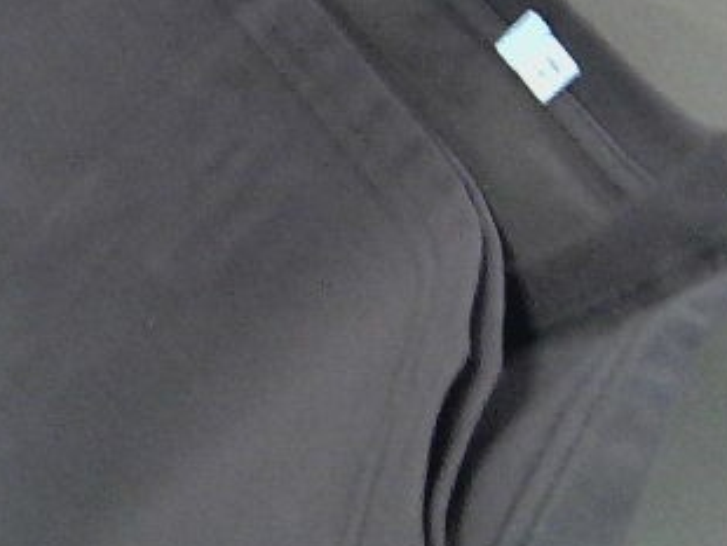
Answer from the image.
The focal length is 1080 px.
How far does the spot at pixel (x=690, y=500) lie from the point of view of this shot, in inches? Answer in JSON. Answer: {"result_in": 11.3}
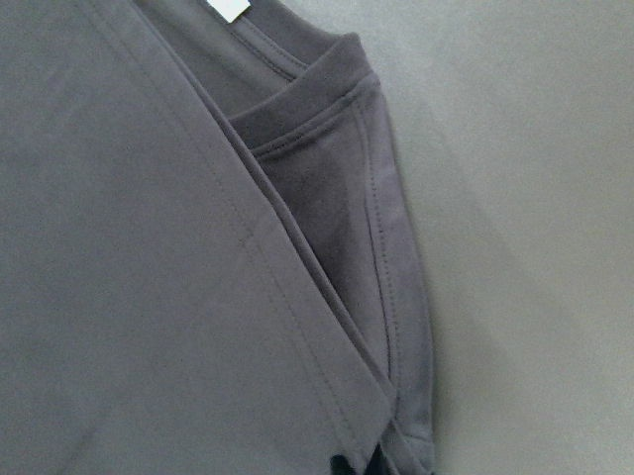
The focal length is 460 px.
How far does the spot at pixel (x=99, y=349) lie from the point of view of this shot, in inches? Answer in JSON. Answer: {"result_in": 8.6}
